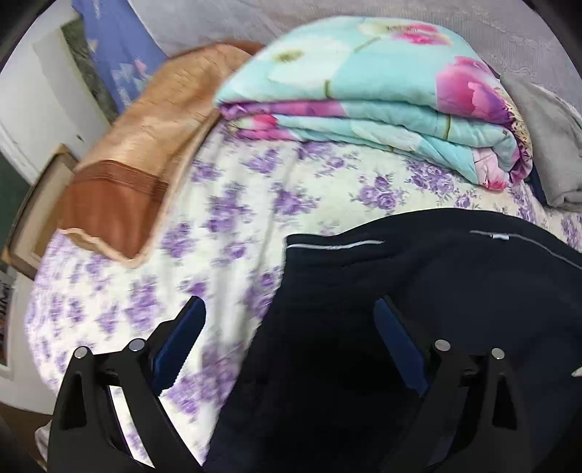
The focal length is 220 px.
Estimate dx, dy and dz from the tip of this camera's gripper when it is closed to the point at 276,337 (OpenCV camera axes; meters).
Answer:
(-0.010, 0.042, 0.032)

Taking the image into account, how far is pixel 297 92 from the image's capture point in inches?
9.04

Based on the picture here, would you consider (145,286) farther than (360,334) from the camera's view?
Yes

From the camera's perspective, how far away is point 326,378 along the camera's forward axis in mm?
135

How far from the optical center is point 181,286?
0.214 metres

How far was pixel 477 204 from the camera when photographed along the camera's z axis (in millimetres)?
190

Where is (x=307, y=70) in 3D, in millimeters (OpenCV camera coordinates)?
(22, -211, 219)

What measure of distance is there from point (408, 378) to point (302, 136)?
0.288 meters

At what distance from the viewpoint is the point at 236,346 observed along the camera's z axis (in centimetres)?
17.6

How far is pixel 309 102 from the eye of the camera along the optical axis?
239 mm

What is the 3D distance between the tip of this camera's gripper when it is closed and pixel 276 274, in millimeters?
75

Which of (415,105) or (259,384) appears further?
(415,105)

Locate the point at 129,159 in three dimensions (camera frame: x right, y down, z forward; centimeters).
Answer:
(-22.3, -11.1, 23.7)

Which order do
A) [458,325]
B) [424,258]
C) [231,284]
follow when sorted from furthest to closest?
[231,284] > [424,258] > [458,325]

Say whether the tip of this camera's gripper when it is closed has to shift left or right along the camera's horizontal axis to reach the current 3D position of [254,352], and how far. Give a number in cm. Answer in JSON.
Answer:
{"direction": "left", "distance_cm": 2.9}

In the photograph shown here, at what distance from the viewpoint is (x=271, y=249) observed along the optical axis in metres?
0.217

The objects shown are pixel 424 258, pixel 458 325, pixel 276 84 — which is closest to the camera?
pixel 458 325

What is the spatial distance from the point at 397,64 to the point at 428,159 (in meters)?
0.127

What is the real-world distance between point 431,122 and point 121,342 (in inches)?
17.73

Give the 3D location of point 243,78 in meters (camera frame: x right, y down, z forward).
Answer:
(-0.067, -0.233, 0.256)

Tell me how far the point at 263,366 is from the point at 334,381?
0.183 ft

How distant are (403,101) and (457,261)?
0.177 metres

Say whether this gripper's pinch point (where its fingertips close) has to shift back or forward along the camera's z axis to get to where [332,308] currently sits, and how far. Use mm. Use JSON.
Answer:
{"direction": "forward", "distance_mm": 33}

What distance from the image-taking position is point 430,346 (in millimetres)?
66

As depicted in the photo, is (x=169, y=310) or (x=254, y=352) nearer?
(x=254, y=352)

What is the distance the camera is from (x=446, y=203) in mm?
202

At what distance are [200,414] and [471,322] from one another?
0.828ft
